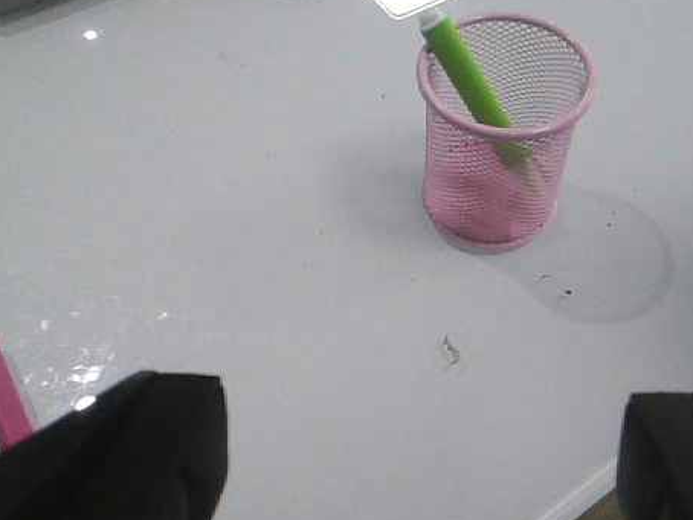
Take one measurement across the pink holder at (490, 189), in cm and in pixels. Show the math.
True span ≈ 12.5 cm
Edge pixels: (504, 16), (513, 246)
Apparent span = √((513 - 504)² + (246 - 16)²) = 230 px
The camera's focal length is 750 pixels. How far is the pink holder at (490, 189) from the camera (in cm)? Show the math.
Distance from the camera = focal length · true span / apparent span = 750 · 12.5 / 230 = 40.8 cm
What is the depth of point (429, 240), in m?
0.43
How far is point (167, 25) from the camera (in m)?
0.53
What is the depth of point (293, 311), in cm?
40.6
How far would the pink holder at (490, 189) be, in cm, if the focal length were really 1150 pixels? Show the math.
Distance from the camera = focal length · true span / apparent span = 1150 · 12.5 / 230 = 62.5 cm
